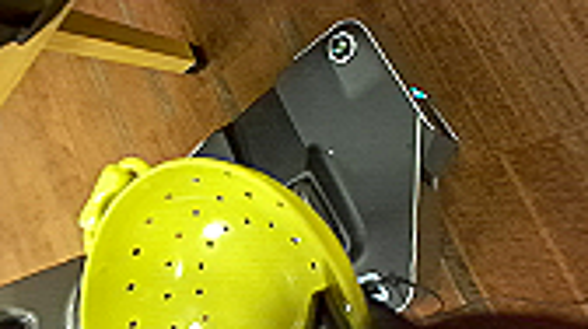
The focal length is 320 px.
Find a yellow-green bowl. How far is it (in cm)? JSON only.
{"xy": [211, 253], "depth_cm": 16.8}
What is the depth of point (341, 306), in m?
0.133
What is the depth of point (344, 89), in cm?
60.6
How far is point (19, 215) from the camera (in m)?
2.108
